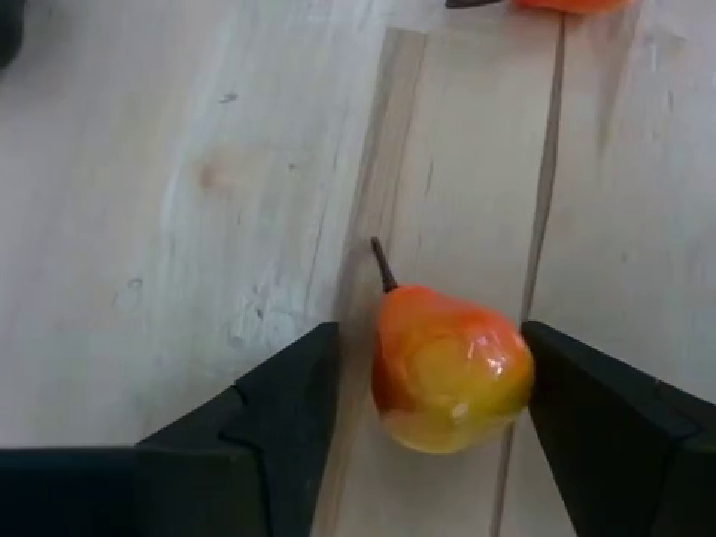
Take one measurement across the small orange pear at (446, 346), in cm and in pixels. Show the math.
True size ≈ 2.8 cm
Edges: (375, 346), (527, 346)
Size in the image = 527 − 375 = 152 px
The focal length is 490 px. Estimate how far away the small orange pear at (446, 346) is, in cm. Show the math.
Depth = focal length × true size / size in the image = 490 × 2.8 / 152 = 9.0 cm
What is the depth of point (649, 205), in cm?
11.9
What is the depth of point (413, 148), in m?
0.117
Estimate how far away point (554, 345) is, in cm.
9.1
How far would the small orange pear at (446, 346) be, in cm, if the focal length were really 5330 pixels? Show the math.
Depth = focal length × true size / size in the image = 5330 × 2.8 / 152 = 98.2 cm
